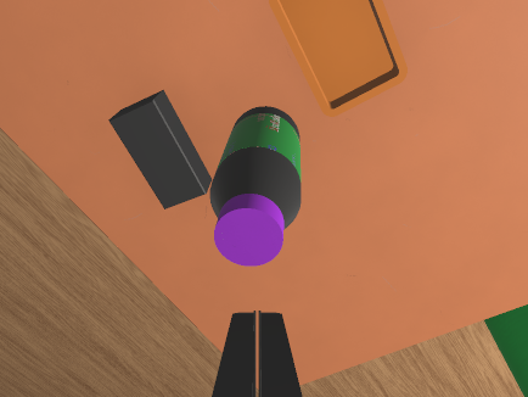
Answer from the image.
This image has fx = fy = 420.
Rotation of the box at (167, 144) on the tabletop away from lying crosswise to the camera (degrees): 66
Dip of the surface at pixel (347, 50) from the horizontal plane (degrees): 0
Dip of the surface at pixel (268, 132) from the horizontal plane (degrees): 90
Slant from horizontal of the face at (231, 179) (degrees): 67
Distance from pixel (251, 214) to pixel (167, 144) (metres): 0.113
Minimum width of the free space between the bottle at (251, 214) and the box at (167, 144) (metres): 0.023
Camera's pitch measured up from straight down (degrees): 28
